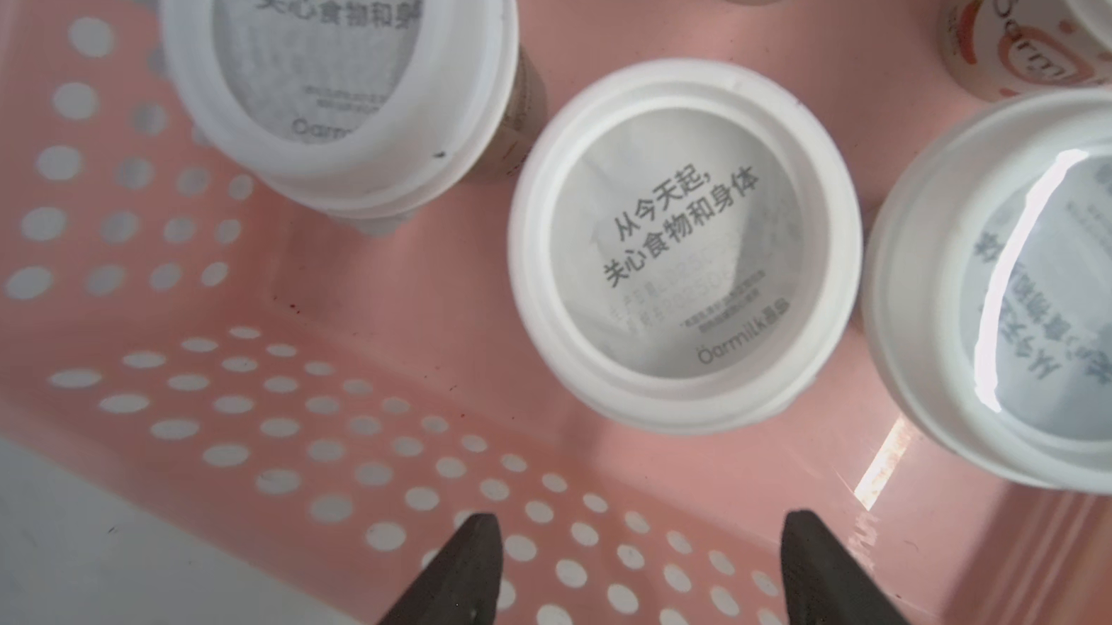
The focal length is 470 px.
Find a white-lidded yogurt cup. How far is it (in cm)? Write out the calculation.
Position in the image: (687, 213)
Endpoints: (509, 246), (860, 246)
Span in the image = 860 - 509 = 351 px
True span ≈ 6.9 cm
Distance = focal length * true span / span in the image = 470 * 6.9 / 351 = 9.2 cm
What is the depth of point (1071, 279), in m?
0.093
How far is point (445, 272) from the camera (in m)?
0.177
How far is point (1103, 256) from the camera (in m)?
0.092
